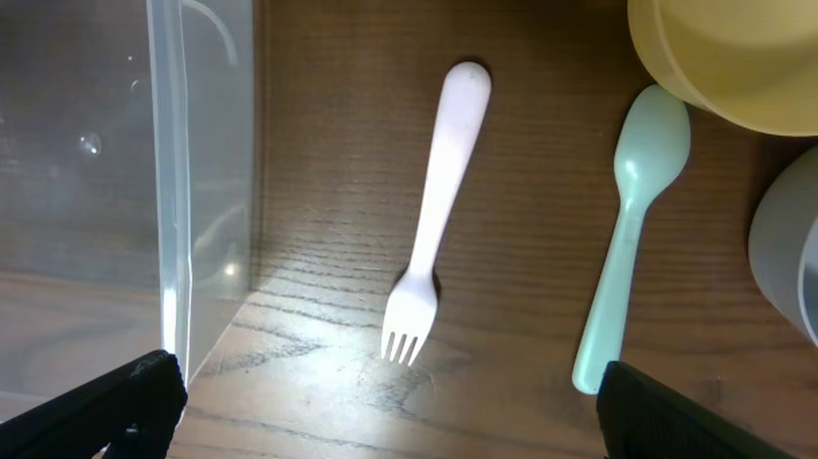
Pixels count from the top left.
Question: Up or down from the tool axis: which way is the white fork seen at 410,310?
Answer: Down.

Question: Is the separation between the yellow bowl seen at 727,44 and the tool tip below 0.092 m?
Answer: No.

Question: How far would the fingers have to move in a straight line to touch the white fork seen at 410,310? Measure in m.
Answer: About 0.130 m.

